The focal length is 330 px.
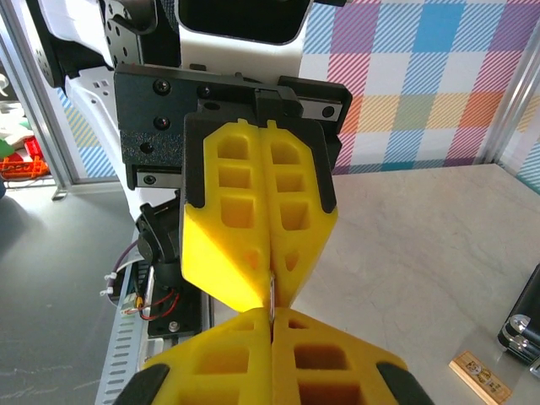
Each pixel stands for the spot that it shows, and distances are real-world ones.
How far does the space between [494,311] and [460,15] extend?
0.557 m

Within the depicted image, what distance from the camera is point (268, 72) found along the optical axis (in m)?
0.146

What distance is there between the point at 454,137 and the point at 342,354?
0.903m

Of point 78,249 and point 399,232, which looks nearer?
point 78,249

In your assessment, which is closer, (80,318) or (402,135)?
(80,318)

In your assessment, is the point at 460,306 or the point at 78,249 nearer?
the point at 460,306

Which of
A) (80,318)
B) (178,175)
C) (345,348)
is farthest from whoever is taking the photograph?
(80,318)

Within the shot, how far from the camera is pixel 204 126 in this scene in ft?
0.369

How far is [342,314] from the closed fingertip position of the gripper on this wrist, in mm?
408

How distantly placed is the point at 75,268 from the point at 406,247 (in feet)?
1.806

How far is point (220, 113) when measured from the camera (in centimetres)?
12.1

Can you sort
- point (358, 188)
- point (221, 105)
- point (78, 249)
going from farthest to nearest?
point (358, 188) → point (78, 249) → point (221, 105)

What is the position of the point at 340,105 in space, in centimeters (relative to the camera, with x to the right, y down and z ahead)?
(3.5, -4.6, 15.4)

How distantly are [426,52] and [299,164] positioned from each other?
2.345 feet

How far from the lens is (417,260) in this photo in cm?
55.2

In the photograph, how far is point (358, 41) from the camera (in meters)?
0.644

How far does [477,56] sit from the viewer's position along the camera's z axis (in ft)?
2.312

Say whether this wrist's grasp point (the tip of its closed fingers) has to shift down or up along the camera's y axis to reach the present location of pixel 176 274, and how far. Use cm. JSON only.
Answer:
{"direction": "down", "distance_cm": 6.2}

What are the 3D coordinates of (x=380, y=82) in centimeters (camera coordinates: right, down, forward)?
(24.3, -25.9, 70.3)

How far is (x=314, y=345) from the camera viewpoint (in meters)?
0.071

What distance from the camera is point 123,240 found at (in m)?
0.578

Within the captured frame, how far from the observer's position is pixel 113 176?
0.727m

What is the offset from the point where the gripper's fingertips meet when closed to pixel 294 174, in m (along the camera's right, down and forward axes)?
(0.008, -0.045, 0.020)

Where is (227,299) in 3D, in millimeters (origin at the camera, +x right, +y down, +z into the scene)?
(-12, 30, 104)

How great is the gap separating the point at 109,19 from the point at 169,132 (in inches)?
6.58

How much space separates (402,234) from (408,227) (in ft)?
0.083

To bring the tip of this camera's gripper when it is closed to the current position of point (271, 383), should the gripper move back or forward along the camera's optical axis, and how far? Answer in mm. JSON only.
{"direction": "back", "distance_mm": 35}
